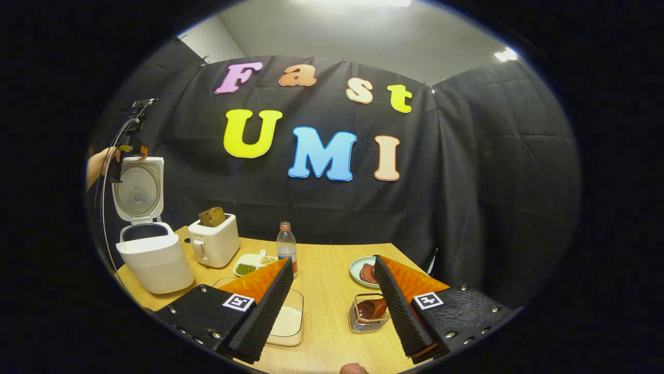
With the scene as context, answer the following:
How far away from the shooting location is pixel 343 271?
528 mm

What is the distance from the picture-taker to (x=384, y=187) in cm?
93.2

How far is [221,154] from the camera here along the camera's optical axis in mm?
722

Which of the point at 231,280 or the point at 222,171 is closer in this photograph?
the point at 231,280

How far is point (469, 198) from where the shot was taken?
2.270ft

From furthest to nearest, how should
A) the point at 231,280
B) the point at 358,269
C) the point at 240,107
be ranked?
the point at 240,107 > the point at 358,269 > the point at 231,280

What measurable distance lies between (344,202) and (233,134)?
2.424 feet

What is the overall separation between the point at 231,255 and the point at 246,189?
0.415 metres

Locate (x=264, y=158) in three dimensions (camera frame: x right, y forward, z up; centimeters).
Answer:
(-35.3, 79.0, 18.8)

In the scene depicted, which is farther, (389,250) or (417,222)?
(417,222)

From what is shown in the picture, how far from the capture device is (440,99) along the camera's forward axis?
2.858 ft

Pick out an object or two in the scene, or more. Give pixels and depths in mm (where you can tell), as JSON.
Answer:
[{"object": "toaster", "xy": [213, 244], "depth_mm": 389}, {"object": "rice cooker", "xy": [150, 254]}, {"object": "plate", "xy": [358, 270], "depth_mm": 530}, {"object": "table", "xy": [327, 291], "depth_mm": 415}, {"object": "wire holder", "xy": [365, 324]}, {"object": "bottle", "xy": [286, 249], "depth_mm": 432}]

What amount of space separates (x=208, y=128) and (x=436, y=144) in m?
1.443

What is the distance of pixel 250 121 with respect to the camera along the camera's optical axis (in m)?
0.744

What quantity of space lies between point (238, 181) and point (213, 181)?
15.5 centimetres

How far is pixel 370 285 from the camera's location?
0.429m

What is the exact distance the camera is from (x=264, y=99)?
747 millimetres

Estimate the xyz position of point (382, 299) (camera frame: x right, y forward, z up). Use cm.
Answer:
(10.8, 27.6, -27.0)
